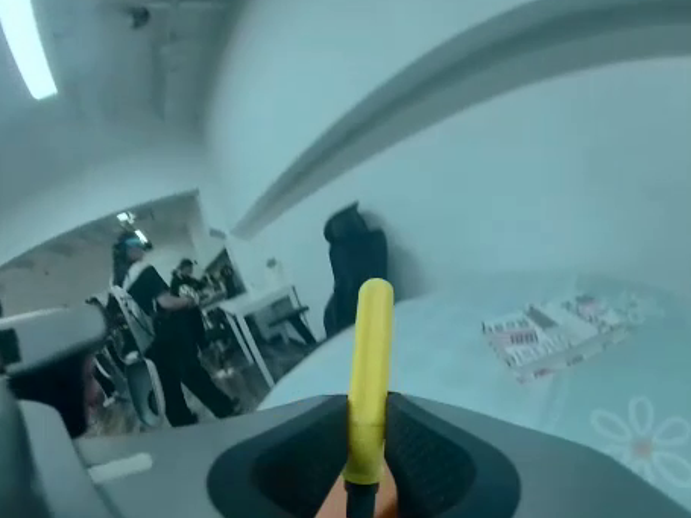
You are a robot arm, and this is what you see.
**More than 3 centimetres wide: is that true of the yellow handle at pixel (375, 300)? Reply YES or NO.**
NO

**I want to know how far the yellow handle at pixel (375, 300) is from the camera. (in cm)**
11.5

